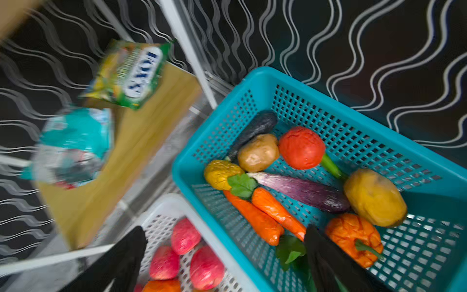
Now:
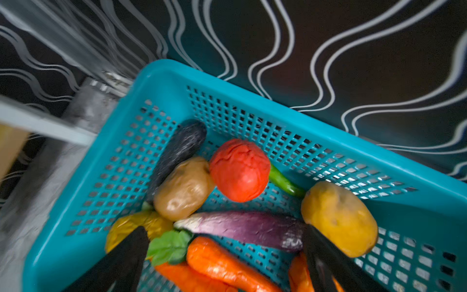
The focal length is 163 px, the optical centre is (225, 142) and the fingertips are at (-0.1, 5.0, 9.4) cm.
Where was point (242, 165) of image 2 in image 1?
[307, 141]
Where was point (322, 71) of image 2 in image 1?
[377, 83]
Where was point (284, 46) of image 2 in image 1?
[357, 66]
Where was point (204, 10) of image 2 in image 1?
[317, 41]
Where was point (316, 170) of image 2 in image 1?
[361, 160]
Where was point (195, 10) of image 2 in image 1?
[311, 41]
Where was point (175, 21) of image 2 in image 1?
[292, 45]
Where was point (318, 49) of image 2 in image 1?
[377, 69]
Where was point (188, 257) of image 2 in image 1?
[253, 196]
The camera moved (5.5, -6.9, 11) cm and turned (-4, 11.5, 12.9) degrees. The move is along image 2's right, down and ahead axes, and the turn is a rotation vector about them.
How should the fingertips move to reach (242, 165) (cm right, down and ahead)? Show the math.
In image 1: (307, 141)
Lens distortion: small
Corrected for the turn = (307, 141) rotated by (4, -11.5, -12.9) degrees = (267, 117)
Disparity in y = 117 − 165 = -48 px
Pixels from centre = 117 − 142 = -25 px
Depth = (focal length × move down − pixels from centre × move ahead) / disparity = (163 × (-6.9) − (-25) × 11) / (-48) = (-1124.7 − (-275)) / (-48) = -849.7 / (-48) = 17.7 cm
Right of the camera = (x − centre x) × depth / focal length = (242 − 225) × 17.7 / 163 = 1.8 cm
Down from the camera = (y − centre y) × depth / focal length = (165 − 142) × 17.7 / 163 = 2.5 cm
From the fingertips = (right, down, depth) − fingertips = (1.8, 2.5, 17.7) − (-0.1, 5.0, 9.4) = (1.9, -2.5, 8.3) cm
Would the fingertips close on that exact spot? no
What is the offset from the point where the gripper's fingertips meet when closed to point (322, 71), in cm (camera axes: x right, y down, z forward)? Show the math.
In image 1: (377, 83)
Lens distortion: small, but non-square pixels can throw off triangulation
Estimated depth ≈ 10.3 cm
Right of the camera ≈ 6.1 cm
Down from the camera ≈ -4.2 cm
From the fingertips = (right, down, depth) − fingertips = (6.1, -4.2, 10.3) − (-0.1, 5.0, 9.4) = (6.2, -9.2, 0.9) cm
Would the fingertips close on that exact spot? no
